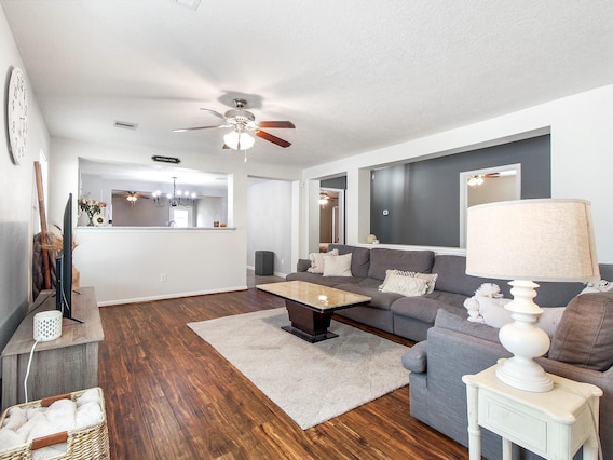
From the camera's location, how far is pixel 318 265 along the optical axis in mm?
5219

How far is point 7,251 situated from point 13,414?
1146mm

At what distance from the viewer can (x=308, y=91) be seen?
2.98 meters

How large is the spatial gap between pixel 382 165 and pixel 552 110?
2.37 meters

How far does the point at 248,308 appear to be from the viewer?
15.4 feet

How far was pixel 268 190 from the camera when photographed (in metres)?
8.03

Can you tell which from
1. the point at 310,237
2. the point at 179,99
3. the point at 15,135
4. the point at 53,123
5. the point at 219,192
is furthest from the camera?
the point at 219,192

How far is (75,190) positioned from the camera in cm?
449

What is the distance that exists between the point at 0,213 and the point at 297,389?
2214 millimetres

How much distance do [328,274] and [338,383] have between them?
2.60 metres

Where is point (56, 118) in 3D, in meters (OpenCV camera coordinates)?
(-2.92, -1.31, 3.68)

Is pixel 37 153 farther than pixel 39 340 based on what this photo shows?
Yes

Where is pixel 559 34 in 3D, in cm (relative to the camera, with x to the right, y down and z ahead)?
(168, -130, 209)

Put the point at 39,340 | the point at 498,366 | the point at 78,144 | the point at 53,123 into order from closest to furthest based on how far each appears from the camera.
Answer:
the point at 498,366 → the point at 39,340 → the point at 53,123 → the point at 78,144

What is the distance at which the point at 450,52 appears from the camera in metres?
2.31

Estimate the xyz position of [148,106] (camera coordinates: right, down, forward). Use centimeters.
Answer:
(-167, -131, 333)

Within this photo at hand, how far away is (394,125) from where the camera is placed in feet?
12.9

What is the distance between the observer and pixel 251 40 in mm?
2180

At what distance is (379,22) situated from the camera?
6.51ft

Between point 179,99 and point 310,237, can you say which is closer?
point 179,99

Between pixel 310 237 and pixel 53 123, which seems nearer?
pixel 53 123

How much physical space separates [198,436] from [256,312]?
2.60 metres

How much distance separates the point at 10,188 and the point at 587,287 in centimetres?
424
